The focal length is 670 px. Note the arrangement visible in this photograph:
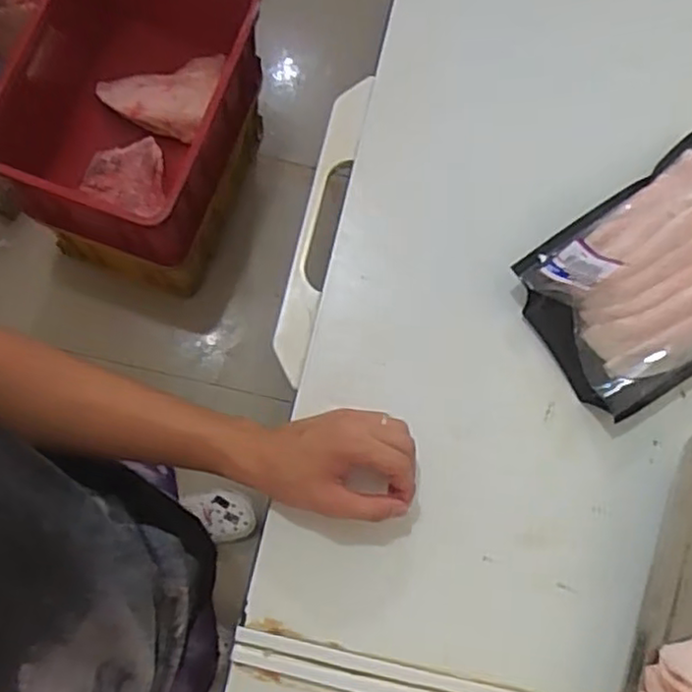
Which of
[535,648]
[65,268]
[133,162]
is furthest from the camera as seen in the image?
[65,268]

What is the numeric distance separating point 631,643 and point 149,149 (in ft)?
3.95

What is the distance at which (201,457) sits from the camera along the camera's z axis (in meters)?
0.54

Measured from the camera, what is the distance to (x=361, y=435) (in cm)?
52.5

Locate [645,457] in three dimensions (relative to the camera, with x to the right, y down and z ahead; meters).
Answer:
(0.268, 0.100, 0.604)

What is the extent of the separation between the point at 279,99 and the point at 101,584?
1699 mm

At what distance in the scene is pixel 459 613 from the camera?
57.4 centimetres

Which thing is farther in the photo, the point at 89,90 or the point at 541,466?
the point at 89,90

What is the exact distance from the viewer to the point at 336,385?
1.999 feet

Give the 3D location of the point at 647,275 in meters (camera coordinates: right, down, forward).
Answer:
(0.268, -0.062, 0.599)

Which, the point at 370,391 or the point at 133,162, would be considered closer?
the point at 370,391

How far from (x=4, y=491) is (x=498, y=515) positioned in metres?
0.40

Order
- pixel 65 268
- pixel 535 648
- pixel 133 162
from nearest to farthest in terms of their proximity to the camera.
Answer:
pixel 535 648 < pixel 133 162 < pixel 65 268

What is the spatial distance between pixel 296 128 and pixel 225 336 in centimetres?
57.1

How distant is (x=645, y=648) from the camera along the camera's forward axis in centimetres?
57.5

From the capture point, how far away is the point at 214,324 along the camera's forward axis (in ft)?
5.38

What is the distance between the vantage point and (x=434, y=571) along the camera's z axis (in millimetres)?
579

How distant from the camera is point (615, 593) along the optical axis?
0.58m

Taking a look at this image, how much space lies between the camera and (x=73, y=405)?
0.51m

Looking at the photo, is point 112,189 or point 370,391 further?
point 112,189

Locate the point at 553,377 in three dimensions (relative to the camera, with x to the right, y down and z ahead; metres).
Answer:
(0.188, 0.029, 0.608)

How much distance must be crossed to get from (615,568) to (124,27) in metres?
1.36

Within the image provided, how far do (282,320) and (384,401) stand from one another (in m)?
0.12
